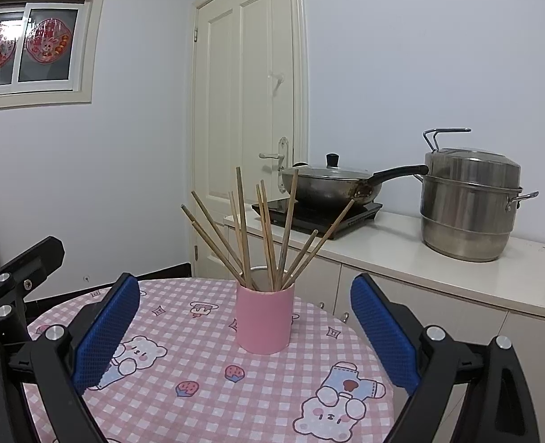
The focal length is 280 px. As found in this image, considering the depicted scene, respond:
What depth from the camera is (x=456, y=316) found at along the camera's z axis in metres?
0.41

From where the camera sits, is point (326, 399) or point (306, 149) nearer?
point (326, 399)

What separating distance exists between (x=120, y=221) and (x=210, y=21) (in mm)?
1442

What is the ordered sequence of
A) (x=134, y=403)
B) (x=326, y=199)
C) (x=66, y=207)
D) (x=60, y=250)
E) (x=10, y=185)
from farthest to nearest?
(x=66, y=207) > (x=10, y=185) > (x=326, y=199) > (x=134, y=403) > (x=60, y=250)

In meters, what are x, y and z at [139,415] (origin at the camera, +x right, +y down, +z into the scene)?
(-0.142, 0.227, 0.231)

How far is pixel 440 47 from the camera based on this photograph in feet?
2.25

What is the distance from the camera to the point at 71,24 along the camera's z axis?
1.03 meters

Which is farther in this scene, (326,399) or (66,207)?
(66,207)

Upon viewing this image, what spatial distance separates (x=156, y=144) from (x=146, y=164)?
0.473ft

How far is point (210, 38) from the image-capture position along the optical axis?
1452 mm

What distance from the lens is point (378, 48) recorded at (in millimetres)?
841

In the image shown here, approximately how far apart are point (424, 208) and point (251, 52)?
1.17m

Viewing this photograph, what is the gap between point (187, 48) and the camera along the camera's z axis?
5.206ft

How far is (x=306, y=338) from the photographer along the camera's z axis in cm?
40.6

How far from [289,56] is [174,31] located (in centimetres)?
101.3

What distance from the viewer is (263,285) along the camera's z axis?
41.2 centimetres

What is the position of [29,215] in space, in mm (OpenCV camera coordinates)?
(-1357, -2, 1112)

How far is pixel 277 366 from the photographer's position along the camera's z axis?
1.128 feet

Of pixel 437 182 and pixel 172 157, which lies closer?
pixel 437 182

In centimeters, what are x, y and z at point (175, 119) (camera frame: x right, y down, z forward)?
(-64.3, -68.6, 168.7)

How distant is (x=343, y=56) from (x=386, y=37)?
0.20m

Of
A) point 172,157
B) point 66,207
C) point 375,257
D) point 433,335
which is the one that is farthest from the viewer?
point 172,157

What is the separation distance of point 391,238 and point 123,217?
1541mm
